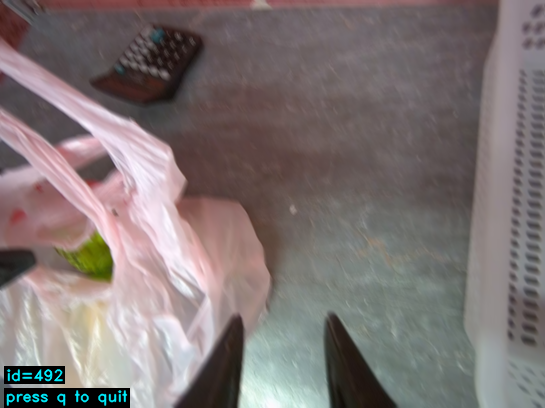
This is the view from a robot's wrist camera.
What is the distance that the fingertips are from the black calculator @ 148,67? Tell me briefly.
Close to 40.4 cm.
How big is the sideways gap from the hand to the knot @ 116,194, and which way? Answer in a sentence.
It comes to 10.2 cm left.
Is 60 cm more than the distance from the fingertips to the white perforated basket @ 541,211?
yes
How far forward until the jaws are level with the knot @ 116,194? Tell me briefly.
7.1 cm or so.
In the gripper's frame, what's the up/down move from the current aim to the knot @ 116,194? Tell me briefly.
Should be 2.4 cm up.
